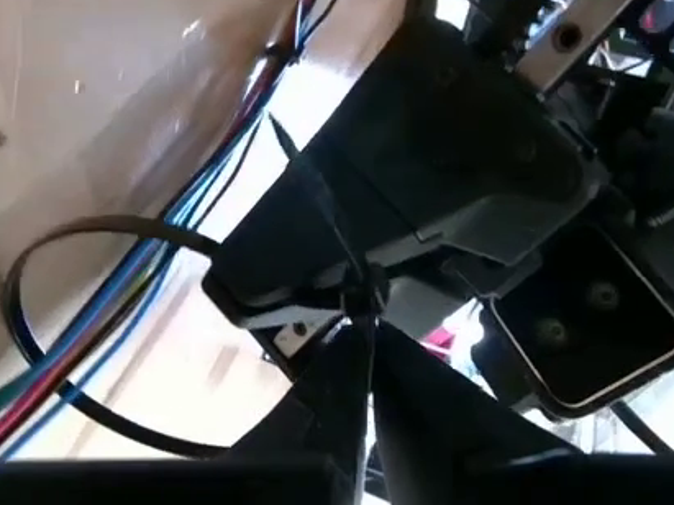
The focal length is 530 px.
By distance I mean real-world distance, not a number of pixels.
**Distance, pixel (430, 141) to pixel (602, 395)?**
approx. 94 mm

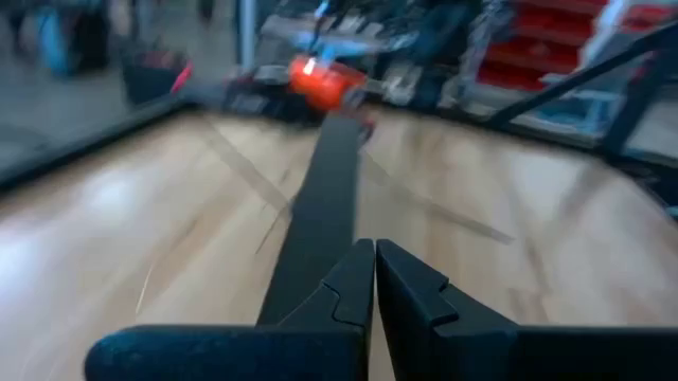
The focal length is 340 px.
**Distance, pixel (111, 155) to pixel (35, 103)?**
approx. 2870 mm

